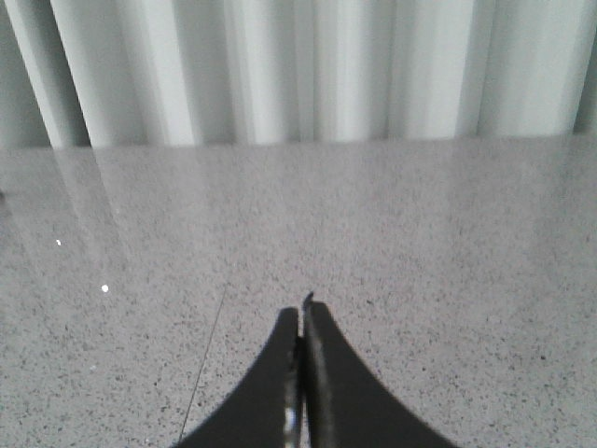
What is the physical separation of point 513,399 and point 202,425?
0.283m

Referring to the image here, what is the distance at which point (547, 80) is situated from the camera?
0.643m

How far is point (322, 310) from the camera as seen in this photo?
0.358 ft

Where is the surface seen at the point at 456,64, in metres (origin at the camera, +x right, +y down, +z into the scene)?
(0.219, -0.201, 0.629)

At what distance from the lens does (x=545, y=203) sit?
0.502 m

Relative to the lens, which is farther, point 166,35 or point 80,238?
point 166,35

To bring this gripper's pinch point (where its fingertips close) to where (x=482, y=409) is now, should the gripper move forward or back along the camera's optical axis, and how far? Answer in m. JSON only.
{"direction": "forward", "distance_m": 0.169}

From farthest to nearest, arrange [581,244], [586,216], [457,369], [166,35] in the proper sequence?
[166,35]
[586,216]
[581,244]
[457,369]

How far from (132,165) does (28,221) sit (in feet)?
0.537

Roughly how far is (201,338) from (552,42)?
0.587 metres

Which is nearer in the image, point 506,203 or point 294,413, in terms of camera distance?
point 294,413

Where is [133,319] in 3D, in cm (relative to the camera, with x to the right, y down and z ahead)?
(-12.9, 8.5, 36.9)

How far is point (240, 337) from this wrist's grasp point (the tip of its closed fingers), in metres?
0.242

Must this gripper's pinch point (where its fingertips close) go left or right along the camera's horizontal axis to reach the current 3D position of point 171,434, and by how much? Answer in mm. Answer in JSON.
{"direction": "left", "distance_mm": 78}

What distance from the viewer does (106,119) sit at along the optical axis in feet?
2.283

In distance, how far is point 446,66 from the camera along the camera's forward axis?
0.636m

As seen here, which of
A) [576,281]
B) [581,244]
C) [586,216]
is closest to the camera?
[576,281]

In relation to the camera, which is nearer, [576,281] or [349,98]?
[576,281]

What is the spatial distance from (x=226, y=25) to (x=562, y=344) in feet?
1.759

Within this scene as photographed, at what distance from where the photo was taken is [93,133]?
2.307ft

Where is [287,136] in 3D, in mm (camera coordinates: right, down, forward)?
(-12, -114, 686)

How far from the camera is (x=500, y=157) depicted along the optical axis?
2.021 ft

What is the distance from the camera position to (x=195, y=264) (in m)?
0.431

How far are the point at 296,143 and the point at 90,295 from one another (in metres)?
0.387

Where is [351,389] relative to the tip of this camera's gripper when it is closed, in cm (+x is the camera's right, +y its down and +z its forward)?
(0.6, -0.3, -4.1)

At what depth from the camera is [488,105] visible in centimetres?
69.1

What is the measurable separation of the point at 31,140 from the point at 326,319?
76.2cm
